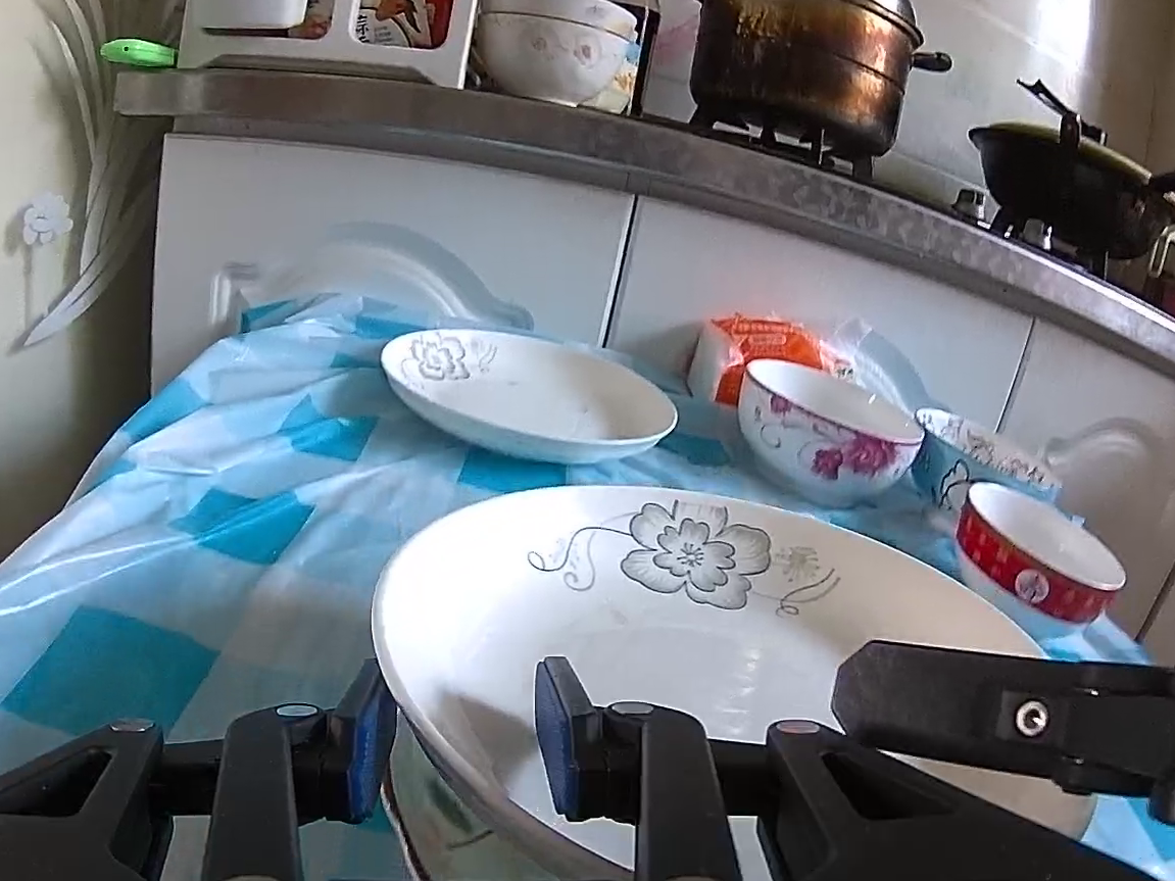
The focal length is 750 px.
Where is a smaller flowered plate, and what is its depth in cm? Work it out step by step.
Location: (532, 397)
Opposite edges: (382, 370), (675, 426)
Apparent span = sqrt((675 - 382)^2 + (426 - 370)^2) = 298 px
Actual span: about 16.5 cm
Distance = focal length * actual span / apparent span = 750 * 16.5 / 298 = 41.5 cm
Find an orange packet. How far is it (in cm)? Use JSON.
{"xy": [767, 346], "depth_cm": 48.6}
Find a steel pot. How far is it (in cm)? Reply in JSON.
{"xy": [808, 40], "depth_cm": 56.2}
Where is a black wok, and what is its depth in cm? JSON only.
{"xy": [1073, 183], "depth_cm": 57.1}
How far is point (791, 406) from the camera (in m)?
0.38
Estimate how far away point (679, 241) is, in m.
0.52
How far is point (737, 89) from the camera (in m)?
0.62
